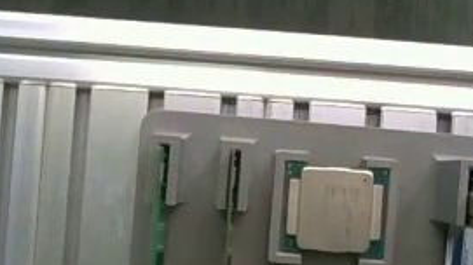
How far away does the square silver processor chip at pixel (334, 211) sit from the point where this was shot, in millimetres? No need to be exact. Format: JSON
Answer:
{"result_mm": 357}
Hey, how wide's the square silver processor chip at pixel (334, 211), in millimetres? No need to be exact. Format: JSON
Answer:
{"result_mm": 47}
